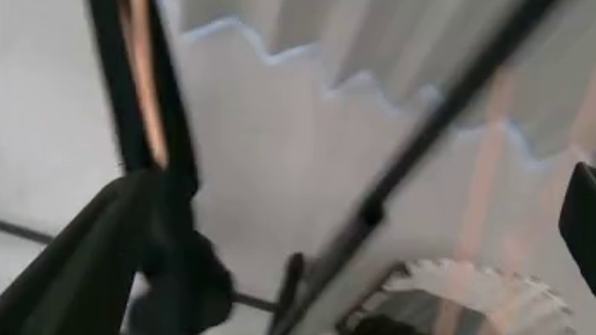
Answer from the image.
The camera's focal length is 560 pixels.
* **estimated depth of pixel (313, 160):** 1.3 m.
* **estimated depth of pixel (442, 55):** 1.3 m.
* **estimated depth of pixel (60, 21):** 1.4 m.
* **estimated depth of pixel (583, 79):** 1.2 m.
* **estimated depth of pixel (198, 57):** 1.4 m.
* **estimated depth of pixel (263, 334):** 1.1 m.
